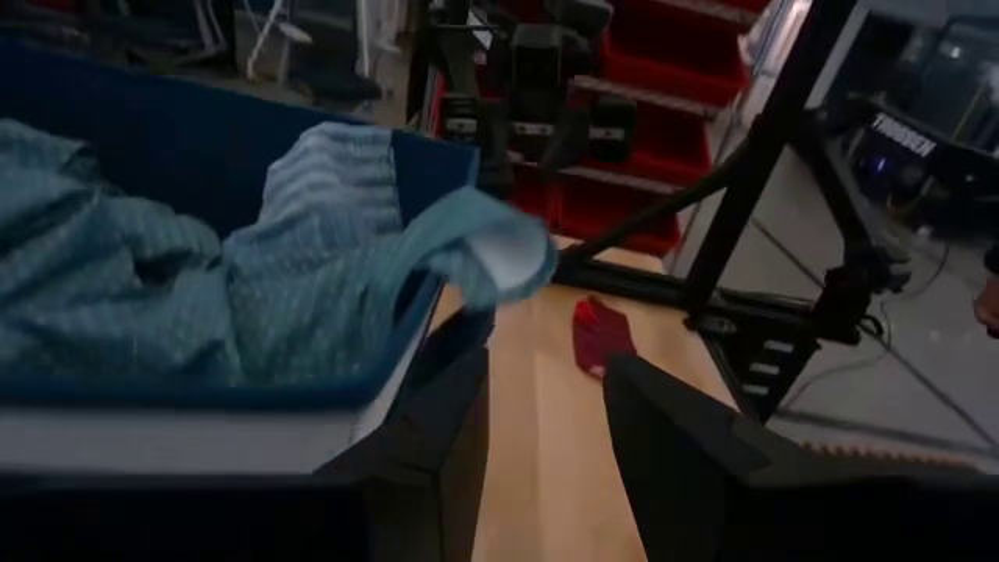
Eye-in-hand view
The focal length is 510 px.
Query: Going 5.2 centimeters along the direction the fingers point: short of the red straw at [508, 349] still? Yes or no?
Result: I can't answer that: there isn't a red straw in the photo.
Query: Does this frame include the teal striped cloth? Yes or no?
Result: Yes.
